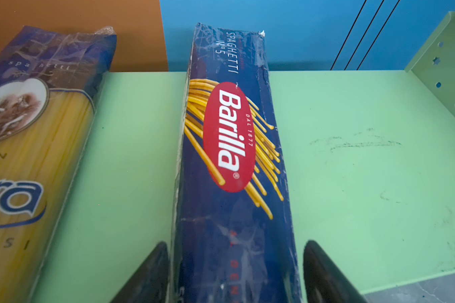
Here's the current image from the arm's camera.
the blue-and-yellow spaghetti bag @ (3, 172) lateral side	left
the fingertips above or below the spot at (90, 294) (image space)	above
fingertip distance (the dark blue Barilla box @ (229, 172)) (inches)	1.5
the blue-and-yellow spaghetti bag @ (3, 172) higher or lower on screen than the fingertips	higher
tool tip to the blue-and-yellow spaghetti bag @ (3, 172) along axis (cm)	3.9
